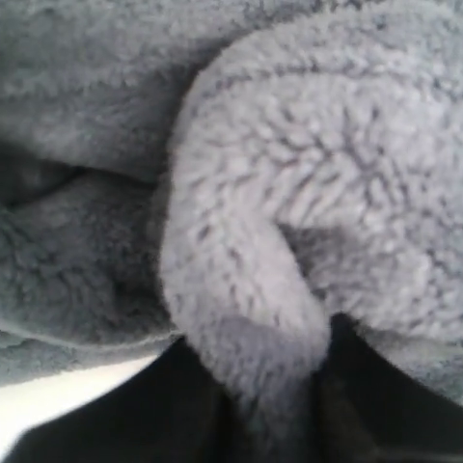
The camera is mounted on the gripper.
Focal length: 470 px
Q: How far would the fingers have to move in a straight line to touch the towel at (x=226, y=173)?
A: 2.2 inches
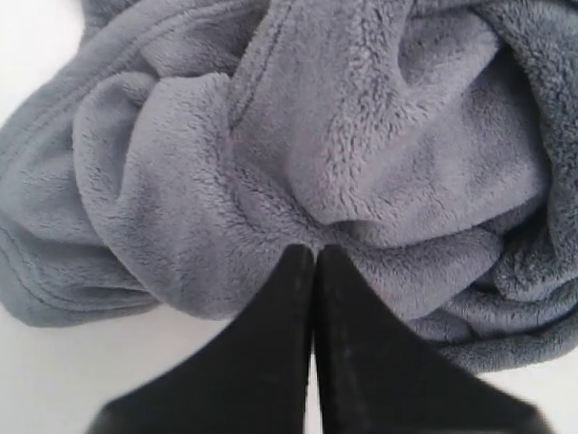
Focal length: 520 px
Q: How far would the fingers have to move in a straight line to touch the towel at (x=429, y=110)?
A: 2.5 inches
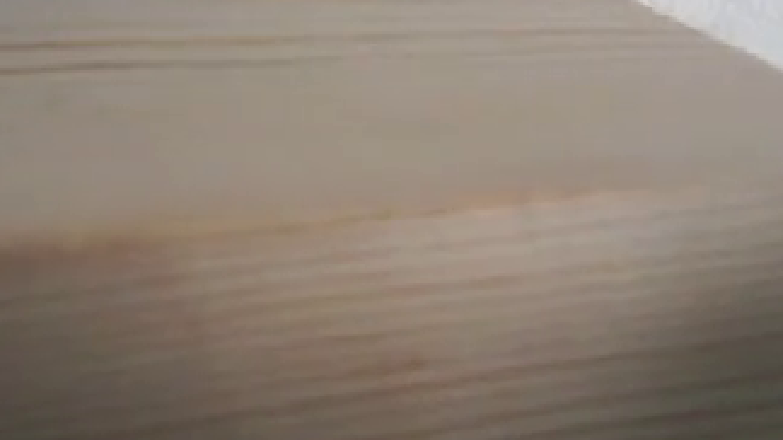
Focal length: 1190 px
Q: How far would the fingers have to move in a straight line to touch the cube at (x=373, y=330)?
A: 2.0 inches
